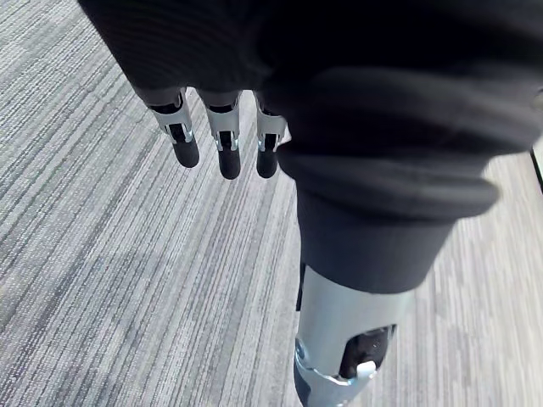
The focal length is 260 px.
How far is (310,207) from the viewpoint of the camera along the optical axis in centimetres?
6.5

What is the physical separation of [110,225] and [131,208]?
0.03 meters

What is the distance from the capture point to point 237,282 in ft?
1.26

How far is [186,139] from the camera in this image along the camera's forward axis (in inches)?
5.87

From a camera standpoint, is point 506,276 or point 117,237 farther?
point 506,276

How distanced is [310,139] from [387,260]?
36 millimetres

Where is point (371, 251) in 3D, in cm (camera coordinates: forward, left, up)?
(6.4, -2.3, -1.0)

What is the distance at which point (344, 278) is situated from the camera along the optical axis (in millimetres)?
72

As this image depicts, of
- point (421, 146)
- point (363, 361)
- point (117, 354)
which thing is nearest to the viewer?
point (421, 146)

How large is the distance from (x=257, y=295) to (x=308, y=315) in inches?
12.65

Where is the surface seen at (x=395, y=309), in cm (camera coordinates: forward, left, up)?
(8.1, -3.7, -3.1)

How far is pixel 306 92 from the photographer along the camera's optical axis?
0.191ft

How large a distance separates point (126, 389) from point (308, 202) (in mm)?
336

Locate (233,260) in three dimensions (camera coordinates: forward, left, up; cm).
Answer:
(39.1, 6.8, -7.6)

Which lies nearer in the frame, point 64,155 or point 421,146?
point 421,146

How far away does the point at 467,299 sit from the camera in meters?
0.82

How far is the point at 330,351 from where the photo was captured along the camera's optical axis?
9.3 centimetres

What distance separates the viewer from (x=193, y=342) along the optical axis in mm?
327

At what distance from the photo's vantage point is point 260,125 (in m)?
0.14

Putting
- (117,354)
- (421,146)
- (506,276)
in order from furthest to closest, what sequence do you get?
(506,276)
(117,354)
(421,146)

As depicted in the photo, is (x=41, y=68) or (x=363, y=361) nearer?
(x=363, y=361)

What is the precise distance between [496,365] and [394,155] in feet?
3.73

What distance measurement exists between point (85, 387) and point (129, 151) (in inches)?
11.04
